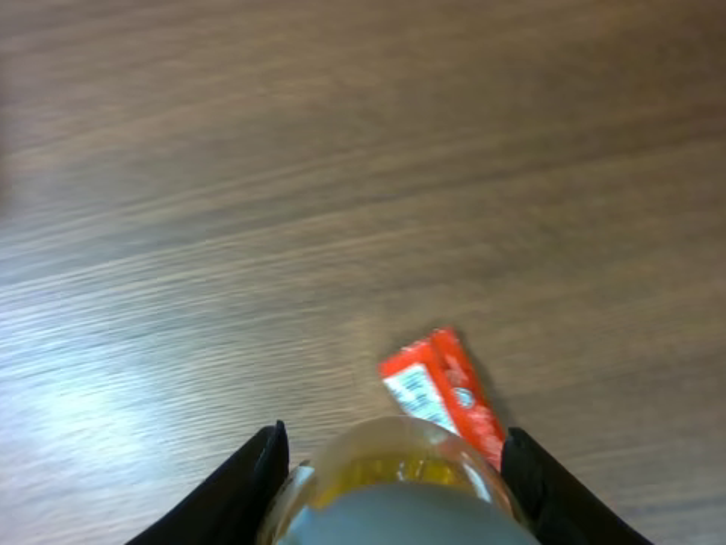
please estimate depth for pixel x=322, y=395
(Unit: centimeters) 21.0
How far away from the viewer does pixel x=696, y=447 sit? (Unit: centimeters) 18.3
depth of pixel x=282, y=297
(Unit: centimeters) 22.0
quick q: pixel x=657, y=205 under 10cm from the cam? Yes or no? no
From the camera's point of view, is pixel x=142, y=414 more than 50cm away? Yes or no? no
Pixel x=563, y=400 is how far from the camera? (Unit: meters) 0.194
